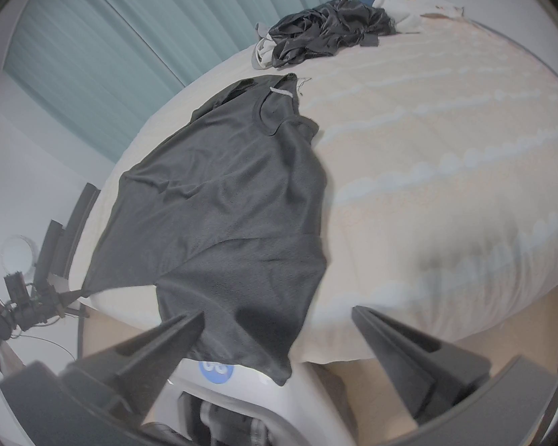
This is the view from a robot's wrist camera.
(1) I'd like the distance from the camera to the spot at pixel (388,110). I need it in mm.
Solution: 147 mm
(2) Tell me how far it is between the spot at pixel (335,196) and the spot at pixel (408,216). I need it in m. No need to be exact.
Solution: 0.06 m
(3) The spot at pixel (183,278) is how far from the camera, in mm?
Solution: 138 mm
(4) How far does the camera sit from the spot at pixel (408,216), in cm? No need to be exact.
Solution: 10 cm
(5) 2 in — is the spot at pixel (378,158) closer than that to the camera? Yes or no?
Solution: no
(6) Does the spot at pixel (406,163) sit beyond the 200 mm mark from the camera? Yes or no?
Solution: no
